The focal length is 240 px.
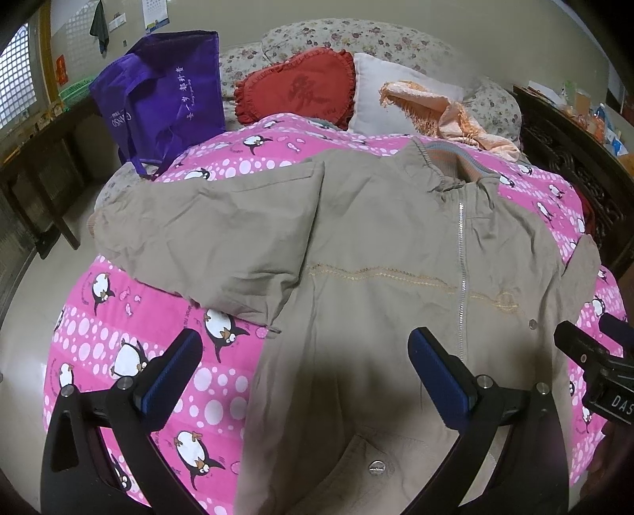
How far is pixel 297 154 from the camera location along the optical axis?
32.1 cm

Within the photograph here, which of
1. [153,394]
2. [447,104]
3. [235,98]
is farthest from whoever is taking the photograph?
[235,98]

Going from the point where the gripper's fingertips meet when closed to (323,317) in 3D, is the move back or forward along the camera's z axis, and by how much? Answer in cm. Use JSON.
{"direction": "forward", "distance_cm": 8.0}

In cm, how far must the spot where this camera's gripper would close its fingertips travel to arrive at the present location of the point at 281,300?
8.6

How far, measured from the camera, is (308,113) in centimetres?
65.5

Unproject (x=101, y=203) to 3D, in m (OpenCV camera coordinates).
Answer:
(-0.530, -0.146, 0.462)

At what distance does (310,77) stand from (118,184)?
641 mm

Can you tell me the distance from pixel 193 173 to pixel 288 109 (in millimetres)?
466

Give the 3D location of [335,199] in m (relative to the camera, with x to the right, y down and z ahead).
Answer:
(0.034, -0.065, 0.260)

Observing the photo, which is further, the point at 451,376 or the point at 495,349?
the point at 495,349

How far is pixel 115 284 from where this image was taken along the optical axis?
0.804 ft

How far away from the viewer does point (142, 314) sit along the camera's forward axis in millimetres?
227

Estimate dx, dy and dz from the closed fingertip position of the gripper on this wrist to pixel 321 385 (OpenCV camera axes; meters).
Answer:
(0.014, 0.068, 0.051)

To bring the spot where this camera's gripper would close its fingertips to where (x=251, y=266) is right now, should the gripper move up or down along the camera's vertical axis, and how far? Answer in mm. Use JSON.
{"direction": "up", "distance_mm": 29}

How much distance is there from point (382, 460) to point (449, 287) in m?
0.178

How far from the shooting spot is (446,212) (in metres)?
0.258

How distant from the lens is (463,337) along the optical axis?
0.200 metres

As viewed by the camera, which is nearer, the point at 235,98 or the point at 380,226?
the point at 380,226

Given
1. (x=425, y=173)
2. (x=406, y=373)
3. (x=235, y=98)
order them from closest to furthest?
(x=406, y=373), (x=425, y=173), (x=235, y=98)

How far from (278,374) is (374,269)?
12.7 centimetres

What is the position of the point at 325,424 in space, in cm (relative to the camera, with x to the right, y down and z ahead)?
(1.6, 13.3, 16.5)

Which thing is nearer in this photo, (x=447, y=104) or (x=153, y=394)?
(x=153, y=394)

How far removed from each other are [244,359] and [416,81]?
0.855 meters

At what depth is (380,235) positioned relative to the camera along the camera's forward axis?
0.237 m

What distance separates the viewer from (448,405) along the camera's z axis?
6.4 centimetres

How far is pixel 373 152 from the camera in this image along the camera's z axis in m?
0.386

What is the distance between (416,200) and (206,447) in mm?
338
